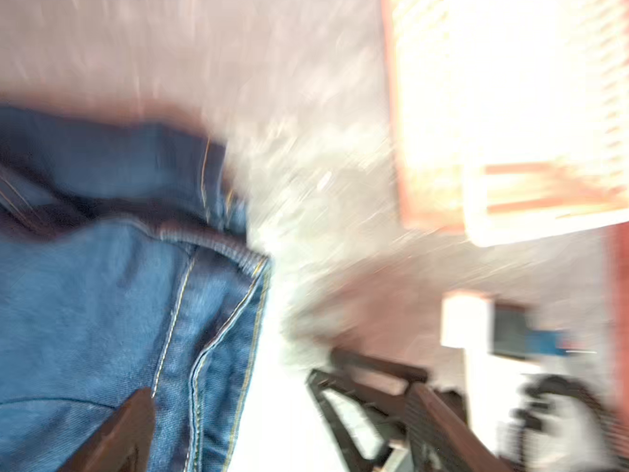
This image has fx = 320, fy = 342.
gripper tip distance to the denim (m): 0.16
